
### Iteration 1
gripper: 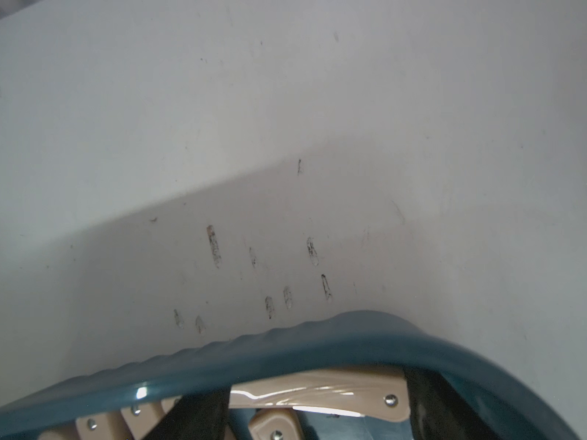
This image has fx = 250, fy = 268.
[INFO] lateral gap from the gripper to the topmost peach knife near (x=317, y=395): right by 0.4 centimetres

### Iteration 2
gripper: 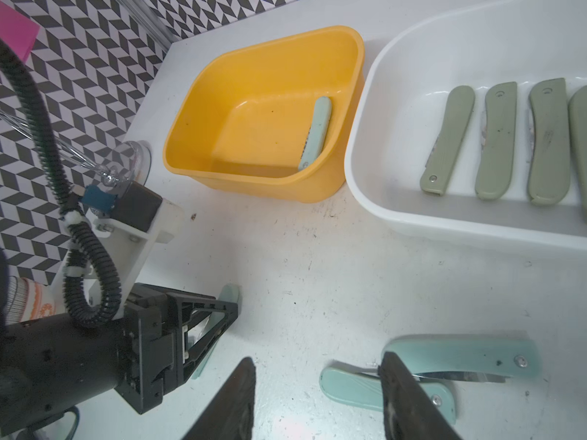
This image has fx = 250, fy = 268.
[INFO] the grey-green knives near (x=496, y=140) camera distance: 20.3 centimetres

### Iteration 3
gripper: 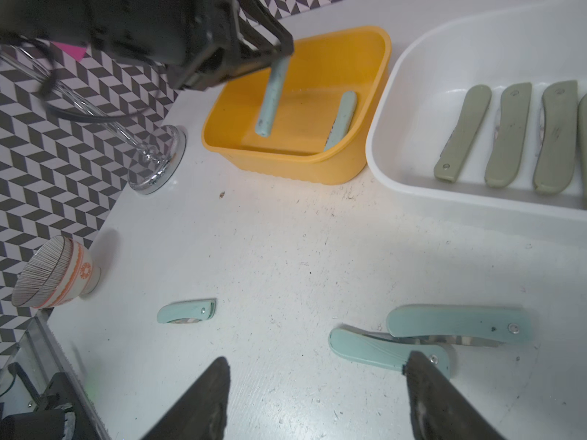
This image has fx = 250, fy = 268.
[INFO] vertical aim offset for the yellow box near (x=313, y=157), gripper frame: up by 3.6 centimetres
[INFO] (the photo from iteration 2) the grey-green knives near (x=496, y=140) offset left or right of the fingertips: right by 15.8 centimetres

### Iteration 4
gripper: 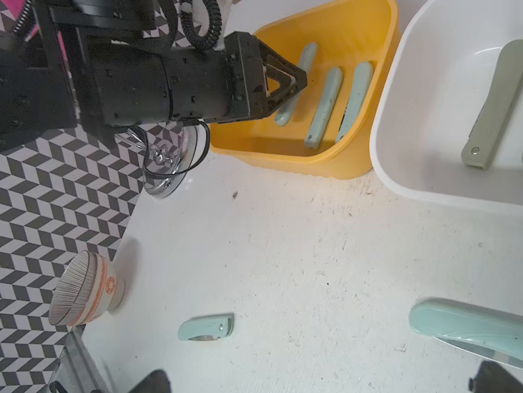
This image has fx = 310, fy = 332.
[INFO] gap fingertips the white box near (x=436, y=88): 27.9 centimetres
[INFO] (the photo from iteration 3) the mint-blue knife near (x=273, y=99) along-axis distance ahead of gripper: 19.7 centimetres
